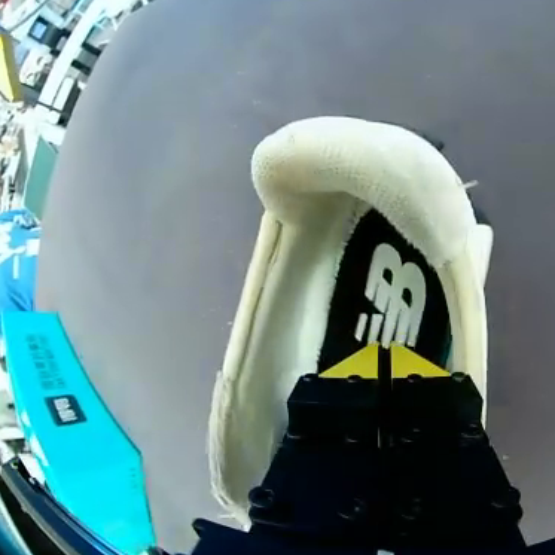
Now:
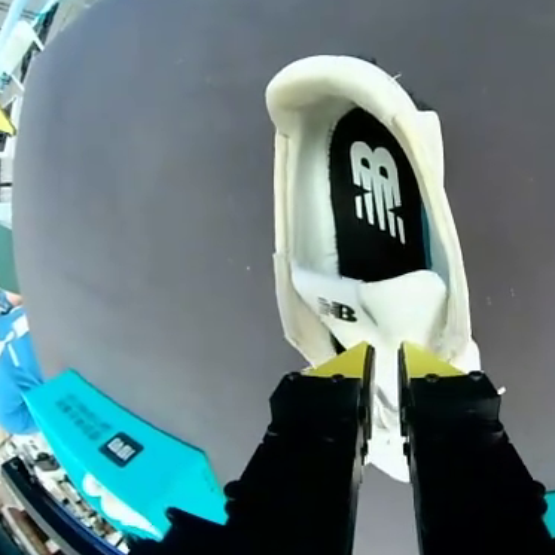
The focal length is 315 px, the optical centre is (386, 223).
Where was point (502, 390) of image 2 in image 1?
hidden
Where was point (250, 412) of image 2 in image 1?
[197, 446]
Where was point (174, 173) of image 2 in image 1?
[202, 186]
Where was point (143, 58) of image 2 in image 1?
[216, 53]
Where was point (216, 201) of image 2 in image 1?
[230, 235]
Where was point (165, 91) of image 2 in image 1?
[223, 95]
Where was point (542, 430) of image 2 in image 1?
out of view
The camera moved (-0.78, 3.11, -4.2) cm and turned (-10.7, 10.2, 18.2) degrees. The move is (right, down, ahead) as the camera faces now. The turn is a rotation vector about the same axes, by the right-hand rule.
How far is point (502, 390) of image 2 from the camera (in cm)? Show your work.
In image 1: hidden, so can't triangulate
Depth by eye ≈ 21.8 cm
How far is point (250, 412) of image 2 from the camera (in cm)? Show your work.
In image 1: (197, 446)
Lens distortion: too large to triangulate
Depth by eye ≈ 24.9 cm
